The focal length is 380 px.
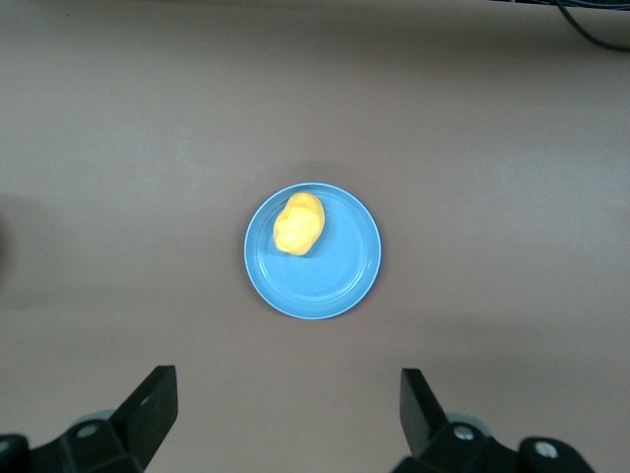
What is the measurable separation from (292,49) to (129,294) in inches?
17.65

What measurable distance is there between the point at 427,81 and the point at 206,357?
1.757 feet

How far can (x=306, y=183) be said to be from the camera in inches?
21.85

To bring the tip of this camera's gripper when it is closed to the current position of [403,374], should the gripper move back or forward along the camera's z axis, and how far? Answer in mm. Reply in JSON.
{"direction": "back", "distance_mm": 22}

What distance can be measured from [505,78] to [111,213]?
2.070 ft

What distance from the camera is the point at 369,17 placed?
56.8 cm

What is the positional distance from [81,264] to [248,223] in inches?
10.58

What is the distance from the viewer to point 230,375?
1.906 ft

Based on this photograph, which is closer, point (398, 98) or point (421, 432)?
point (421, 432)

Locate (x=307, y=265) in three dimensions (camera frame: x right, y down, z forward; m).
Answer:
(-0.015, 0.041, 0.570)

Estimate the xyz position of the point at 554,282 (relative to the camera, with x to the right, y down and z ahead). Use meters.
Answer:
(0.356, 0.066, 0.567)

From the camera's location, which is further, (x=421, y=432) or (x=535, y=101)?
(x=535, y=101)

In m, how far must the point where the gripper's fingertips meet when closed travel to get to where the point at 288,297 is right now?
0.406

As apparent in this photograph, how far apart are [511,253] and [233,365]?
45.2cm

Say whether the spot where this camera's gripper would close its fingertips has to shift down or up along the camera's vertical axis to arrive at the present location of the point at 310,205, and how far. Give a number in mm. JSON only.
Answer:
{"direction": "up", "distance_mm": 105}

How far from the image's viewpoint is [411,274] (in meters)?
0.572

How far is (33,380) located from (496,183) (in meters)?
0.773

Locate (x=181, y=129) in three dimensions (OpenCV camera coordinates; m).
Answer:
(-0.207, -0.165, 0.578)

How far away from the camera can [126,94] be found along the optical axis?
1.899 ft

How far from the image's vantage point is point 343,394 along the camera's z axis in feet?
1.892

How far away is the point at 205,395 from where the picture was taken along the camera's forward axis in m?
0.582

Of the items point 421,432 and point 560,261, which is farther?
point 560,261

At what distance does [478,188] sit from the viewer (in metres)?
0.569

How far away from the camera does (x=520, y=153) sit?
0.566 m

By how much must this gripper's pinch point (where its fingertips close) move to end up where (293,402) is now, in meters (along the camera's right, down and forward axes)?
(-0.025, 0.191, 0.415)
